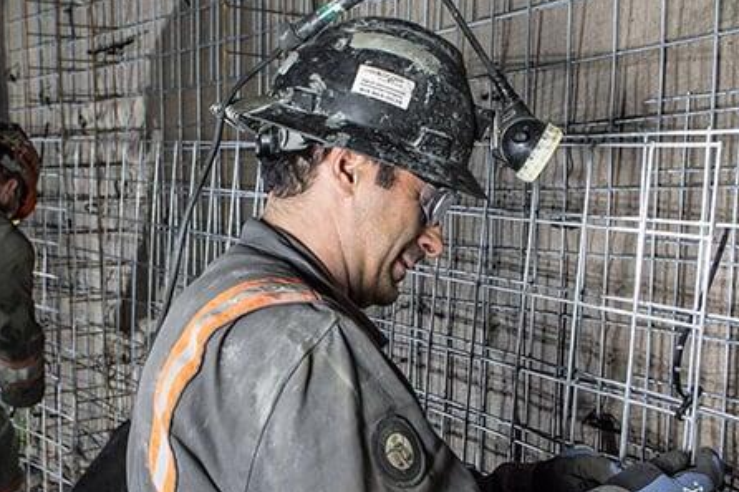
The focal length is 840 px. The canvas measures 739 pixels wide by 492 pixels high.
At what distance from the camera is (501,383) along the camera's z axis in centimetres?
231

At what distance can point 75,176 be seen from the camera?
4077 millimetres

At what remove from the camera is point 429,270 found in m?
2.36

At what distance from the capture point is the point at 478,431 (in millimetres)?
2380

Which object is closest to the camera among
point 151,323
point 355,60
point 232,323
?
point 232,323

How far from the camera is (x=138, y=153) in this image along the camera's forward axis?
3.68 metres

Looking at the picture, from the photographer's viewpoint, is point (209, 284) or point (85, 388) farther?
point (85, 388)

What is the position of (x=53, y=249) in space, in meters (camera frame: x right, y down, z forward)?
(-1.61, 0.01, 4.14)

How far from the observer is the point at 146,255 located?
3451 mm

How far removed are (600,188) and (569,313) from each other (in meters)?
0.32

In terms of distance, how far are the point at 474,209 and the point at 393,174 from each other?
2.92 ft

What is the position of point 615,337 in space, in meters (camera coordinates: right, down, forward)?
(0.56, 0.22, 2.05)

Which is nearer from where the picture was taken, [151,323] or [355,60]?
[355,60]

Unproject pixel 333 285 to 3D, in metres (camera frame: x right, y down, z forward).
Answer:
(-0.06, 0.06, 1.36)

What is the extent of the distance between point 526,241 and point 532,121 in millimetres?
734

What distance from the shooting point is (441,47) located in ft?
4.74

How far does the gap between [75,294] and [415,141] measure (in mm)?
3023

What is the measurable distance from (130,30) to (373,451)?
3180mm

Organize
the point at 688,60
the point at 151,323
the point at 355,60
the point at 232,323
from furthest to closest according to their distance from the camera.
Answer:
the point at 151,323 → the point at 688,60 → the point at 355,60 → the point at 232,323

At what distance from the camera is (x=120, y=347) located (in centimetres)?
375

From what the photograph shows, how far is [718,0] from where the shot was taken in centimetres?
180

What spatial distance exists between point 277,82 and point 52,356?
300cm

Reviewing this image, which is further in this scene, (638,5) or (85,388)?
(85,388)
